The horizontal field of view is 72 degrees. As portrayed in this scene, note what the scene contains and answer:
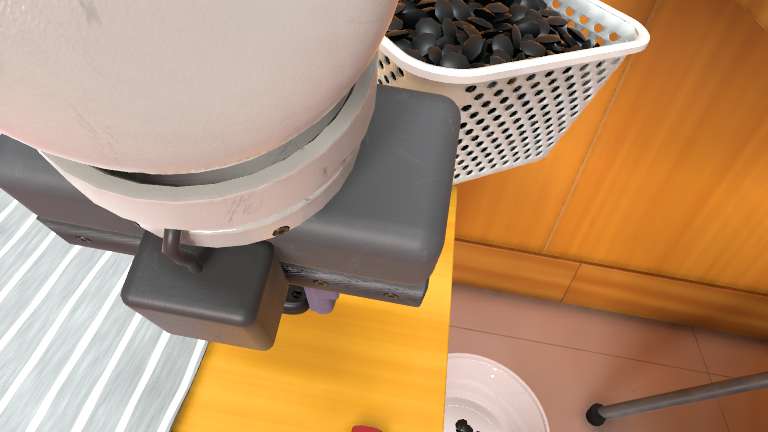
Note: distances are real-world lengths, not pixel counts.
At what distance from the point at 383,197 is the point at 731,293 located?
106.7 centimetres

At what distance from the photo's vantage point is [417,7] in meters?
0.434

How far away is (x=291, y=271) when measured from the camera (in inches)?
5.93

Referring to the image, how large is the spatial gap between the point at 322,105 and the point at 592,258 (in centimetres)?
98.2

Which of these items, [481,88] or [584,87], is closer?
[481,88]

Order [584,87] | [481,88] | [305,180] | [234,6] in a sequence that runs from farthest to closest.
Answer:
1. [584,87]
2. [481,88]
3. [305,180]
4. [234,6]

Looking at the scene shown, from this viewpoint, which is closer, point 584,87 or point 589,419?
point 584,87

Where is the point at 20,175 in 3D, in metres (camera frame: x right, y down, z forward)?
(-0.085, -0.009, 0.124)

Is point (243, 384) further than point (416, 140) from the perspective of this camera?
Yes

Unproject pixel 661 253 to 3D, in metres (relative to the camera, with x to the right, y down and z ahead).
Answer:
(0.492, 0.067, 0.946)

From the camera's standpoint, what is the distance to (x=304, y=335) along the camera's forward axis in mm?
319

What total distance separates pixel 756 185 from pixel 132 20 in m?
0.978

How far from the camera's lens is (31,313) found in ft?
1.005

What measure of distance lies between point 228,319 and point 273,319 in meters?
0.023

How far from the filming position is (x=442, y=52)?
1.266 feet

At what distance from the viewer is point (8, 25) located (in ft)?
0.201

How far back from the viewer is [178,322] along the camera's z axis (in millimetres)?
130

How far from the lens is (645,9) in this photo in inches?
26.88

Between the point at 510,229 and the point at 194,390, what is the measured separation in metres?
0.751

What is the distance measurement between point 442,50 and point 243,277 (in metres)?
0.304

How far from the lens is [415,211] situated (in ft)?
0.406

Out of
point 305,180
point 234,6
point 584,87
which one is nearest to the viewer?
point 234,6

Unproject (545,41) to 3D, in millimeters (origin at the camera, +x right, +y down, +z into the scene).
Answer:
(128, -138, 422)
